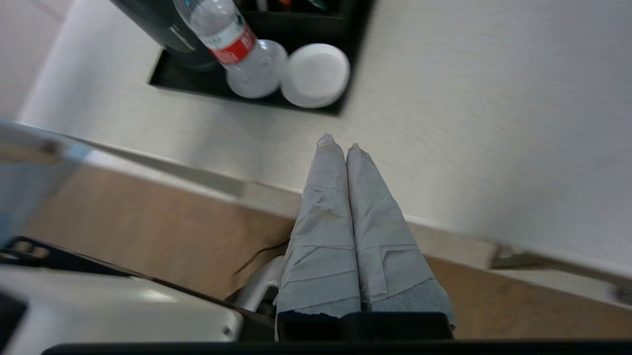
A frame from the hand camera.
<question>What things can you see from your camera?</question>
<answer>I can see a clear bottle with a red and white label, white round objects, a black tray, a pale tabletop and my own taped gripper fingers.</answer>
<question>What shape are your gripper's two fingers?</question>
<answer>Long and tapered to a point</answer>
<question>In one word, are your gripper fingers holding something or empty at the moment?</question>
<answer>Empty</answer>
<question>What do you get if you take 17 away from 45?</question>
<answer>Taking 17 away from 45 leaves 28.</answer>
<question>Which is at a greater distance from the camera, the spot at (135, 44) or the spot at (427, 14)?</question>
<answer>spot at (135, 44)</answer>
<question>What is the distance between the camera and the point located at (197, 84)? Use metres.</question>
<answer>0.520</answer>
